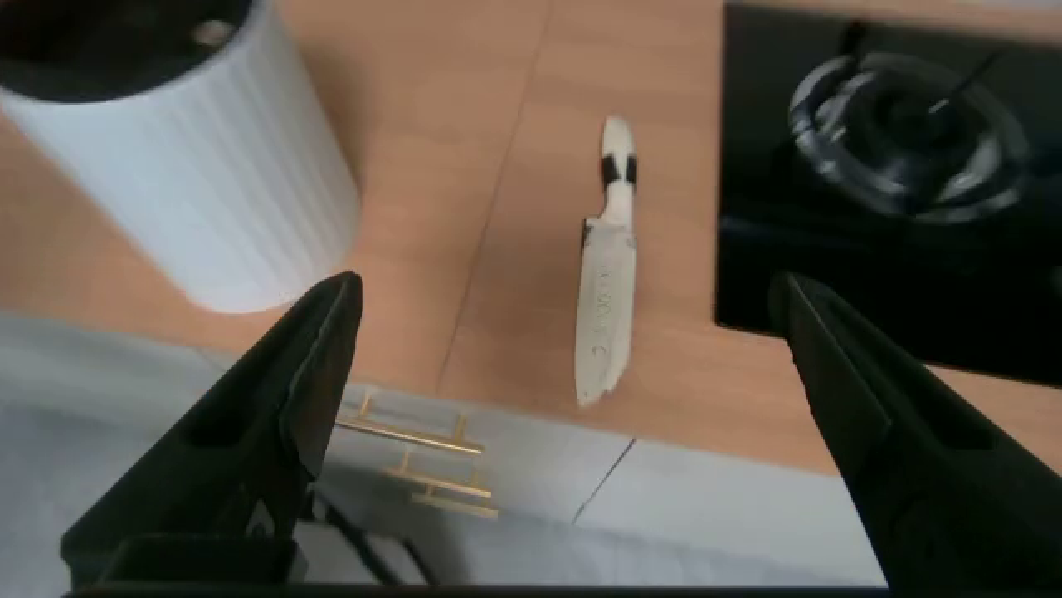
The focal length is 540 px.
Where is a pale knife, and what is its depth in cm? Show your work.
Location: (604, 273)
Edge pixels: (581, 260), (636, 264)
Size in the image = sqrt((636 - 581)**2 + (264 - 260)**2) = 55 px
True size ~ 4.4 cm
Depth = focal length * true size / size in the image = 540 * 4.4 / 55 = 43.2 cm
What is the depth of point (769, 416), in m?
0.394
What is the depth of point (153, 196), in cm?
28.8
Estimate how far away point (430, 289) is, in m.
0.434
